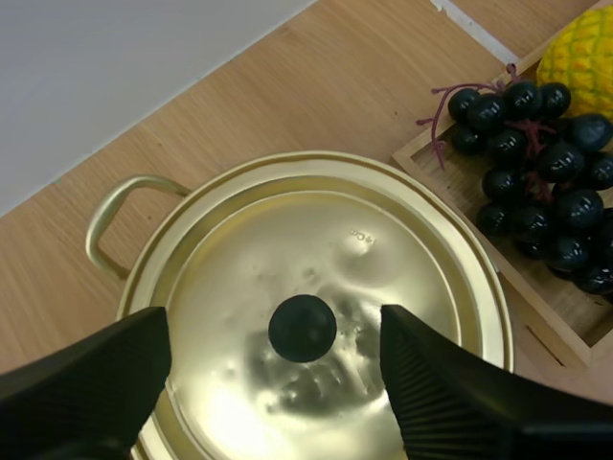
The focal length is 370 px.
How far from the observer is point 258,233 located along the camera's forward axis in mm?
180

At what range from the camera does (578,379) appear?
0.713ft

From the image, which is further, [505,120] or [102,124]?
[102,124]

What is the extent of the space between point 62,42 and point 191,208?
7.18 inches

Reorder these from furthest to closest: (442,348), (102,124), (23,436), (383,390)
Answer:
(102,124) > (383,390) > (442,348) > (23,436)

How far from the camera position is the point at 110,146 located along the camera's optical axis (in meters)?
0.275

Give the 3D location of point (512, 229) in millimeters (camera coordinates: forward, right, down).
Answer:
(203, 109, 0)

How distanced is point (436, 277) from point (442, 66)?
0.610 feet

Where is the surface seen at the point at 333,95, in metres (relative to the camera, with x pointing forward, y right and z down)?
(0.277, 0.015, -0.100)

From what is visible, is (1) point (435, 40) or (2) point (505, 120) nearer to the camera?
(2) point (505, 120)

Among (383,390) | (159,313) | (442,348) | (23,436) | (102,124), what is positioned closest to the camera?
(23,436)

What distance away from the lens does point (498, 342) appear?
157 mm

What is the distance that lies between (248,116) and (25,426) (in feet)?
0.802

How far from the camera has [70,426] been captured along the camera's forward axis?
0.071 m

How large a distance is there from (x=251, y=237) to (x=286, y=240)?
1.7 centimetres

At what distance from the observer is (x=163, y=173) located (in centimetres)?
26.8

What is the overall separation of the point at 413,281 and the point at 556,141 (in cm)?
12.7

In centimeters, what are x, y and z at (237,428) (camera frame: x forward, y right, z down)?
(15.5, -3.2, 8.4)

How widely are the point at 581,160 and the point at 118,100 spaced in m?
0.296

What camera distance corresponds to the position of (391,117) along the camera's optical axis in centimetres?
27.0

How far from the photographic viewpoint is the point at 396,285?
0.168 meters

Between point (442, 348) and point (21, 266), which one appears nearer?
point (442, 348)

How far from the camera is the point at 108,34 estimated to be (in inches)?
10.37
